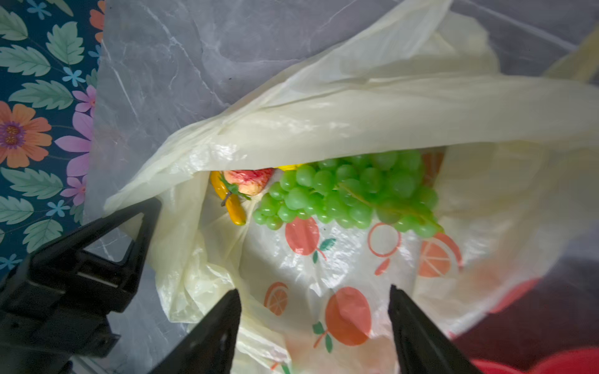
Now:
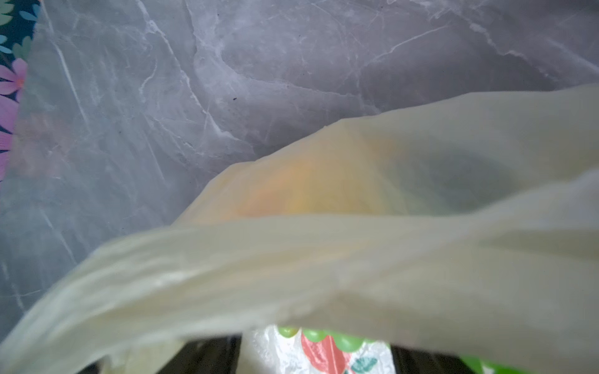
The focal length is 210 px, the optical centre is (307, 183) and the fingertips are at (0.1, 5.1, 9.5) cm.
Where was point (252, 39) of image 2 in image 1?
[238, 34]
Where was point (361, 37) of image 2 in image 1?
[308, 16]
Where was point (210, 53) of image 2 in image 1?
[212, 51]
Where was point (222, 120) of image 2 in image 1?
[223, 95]
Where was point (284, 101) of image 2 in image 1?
[263, 73]
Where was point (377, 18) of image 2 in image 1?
[317, 1]
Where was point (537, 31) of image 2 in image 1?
out of view
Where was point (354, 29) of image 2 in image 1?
[304, 12]
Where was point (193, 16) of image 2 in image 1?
[198, 27]
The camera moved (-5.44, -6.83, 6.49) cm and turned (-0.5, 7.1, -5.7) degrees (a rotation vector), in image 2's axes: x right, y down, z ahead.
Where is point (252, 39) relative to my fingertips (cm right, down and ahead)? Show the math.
In image 1: (238, 34)
Lens distortion: small, but non-square pixels can throw off triangulation
Estimated depth ≈ 19.5 cm
Right of the camera ≈ -5.2 cm
Down from the camera ≈ -12.5 cm
Offset = (right, down, depth) - fingertips = (-5.2, -12.5, 19.5) - (0.1, 5.1, 9.5) = (-5.3, -17.6, 10.0) cm
If I closed now, would that point be between the fingertips? no
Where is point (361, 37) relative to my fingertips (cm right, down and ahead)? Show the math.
In image 1: (308, 16)
Lens distortion: small
Without the rotation = (308, 16) rotated by (0.5, -7.1, 5.7) degrees = (299, 12)
Disparity in x = 299 - 361 = -62 px
Pixels from centre = 299 - 307 = -8 px
Depth = (focal length × move right - pixels from centre × move ahead) / disparity = (210 × (-5.44) - (-8) × 6.49) / (-62) = (-1142.4 - (-51.92)) / (-62) = -1090.48 / (-62) = 17.6 cm
Right of the camera ≈ 4.4 cm
Down from the camera ≈ -11.4 cm
Offset = (right, down, depth) - fingertips = (4.4, -11.4, 17.6) - (0.1, 5.1, 9.5) = (4.3, -16.5, 8.1) cm
If I closed now, would that point be between the fingertips? no
